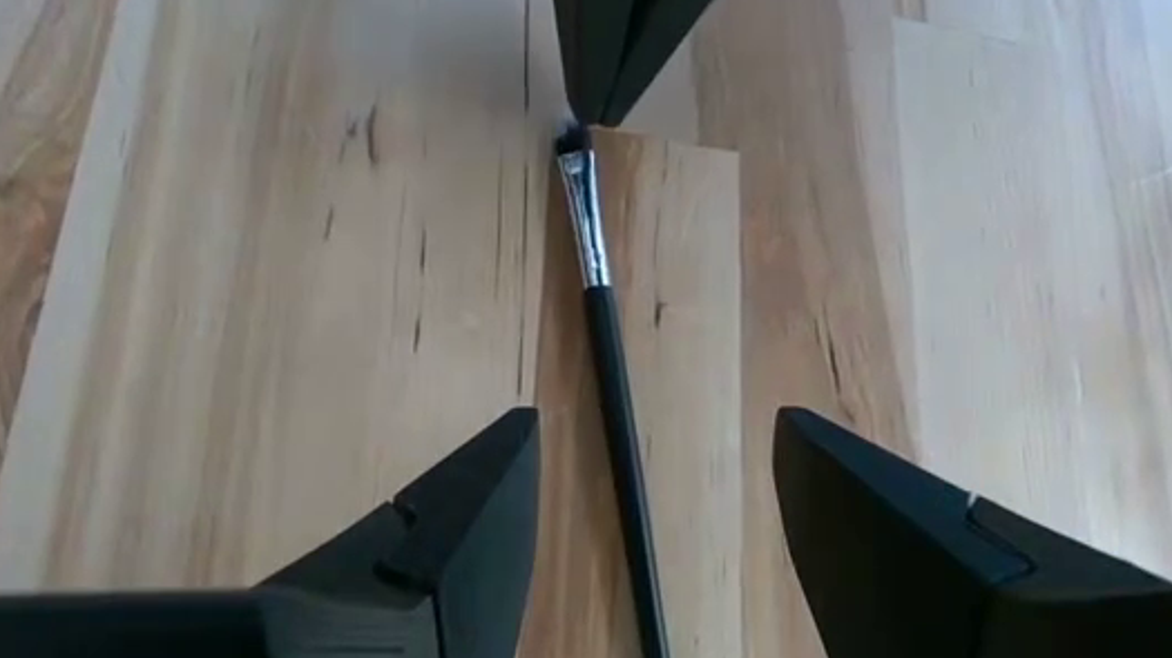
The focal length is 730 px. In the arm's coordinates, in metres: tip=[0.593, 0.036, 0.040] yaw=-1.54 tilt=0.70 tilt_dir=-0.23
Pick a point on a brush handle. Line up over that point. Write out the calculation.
Brush handle: pixel (603, 329)
Spot straight below the gripper: (617, 457)
Offset right in the image ≈ -0.003 m
Offset up in the image ≈ 0.025 m
Image right, in the arm's axes = (cos(yaw), sin(yaw)) = (cos(-1.54), sin(-1.54)) = (0.031, -1.000)
Image up, in the arm's axes = (-sin(yaw), cos(yaw)) = (1.000, 0.031)
Move = offset right * image right + offset up * image up = -0.003 * (0.031, -1.000) + 0.025 * (1.000, 0.031) = (0.025, 0.004) m
New position = tip + move = (0.593, 0.036) + (0.025, 0.004) = (0.618, 0.040) m
Distance to move = sqrt(0.025^2 + 0.004^2) = 0.025 m
Lined up already (within 0.02 m)? 0.025 >= 0.02, so no
